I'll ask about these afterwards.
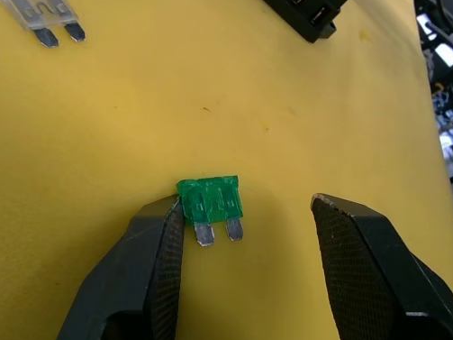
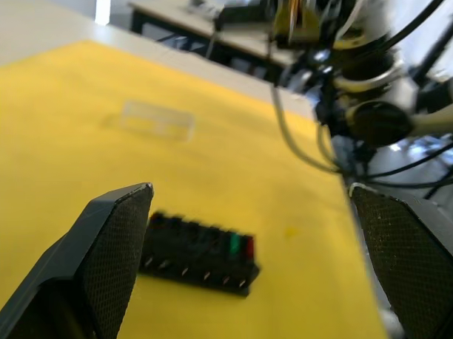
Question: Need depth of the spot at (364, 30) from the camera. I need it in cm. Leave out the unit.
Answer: 27.5

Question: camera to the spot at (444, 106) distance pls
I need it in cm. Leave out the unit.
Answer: 32.8

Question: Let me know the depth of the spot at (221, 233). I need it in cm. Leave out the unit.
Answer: 23.9

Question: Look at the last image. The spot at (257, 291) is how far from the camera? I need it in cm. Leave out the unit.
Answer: 24.1

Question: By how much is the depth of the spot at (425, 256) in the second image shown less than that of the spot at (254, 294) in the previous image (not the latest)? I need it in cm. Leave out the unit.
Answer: 3.1

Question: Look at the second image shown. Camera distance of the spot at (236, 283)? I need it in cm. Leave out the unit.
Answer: 22.4

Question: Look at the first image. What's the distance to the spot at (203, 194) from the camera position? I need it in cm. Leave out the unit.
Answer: 9.8

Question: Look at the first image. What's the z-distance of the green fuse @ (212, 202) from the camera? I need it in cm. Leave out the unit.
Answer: 9.9

